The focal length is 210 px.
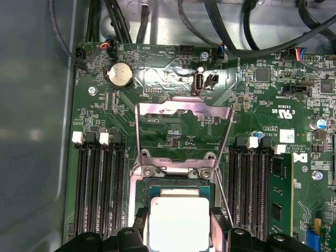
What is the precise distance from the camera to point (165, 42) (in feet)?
0.645

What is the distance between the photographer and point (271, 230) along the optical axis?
163 mm

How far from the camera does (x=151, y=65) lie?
181mm

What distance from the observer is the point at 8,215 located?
0.111 m

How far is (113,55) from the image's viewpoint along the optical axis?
0.175 m

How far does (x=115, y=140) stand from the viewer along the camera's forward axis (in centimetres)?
15.8

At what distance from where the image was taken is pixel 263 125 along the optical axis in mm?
180

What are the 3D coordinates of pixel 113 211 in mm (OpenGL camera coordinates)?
(-44, -68, -170)

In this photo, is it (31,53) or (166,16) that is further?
(166,16)

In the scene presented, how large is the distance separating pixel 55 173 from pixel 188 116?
0.115m

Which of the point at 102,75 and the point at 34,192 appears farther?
the point at 102,75

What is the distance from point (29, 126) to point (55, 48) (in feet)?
0.207

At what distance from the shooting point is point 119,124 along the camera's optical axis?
0.579ft

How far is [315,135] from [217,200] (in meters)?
0.103

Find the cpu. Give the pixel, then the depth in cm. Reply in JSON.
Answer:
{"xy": [178, 221], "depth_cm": 14.3}

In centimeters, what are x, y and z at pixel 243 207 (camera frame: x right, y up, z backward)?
(6.3, -6.5, -17.1)

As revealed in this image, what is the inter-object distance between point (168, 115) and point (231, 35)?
0.335ft

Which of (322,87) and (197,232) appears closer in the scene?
(197,232)
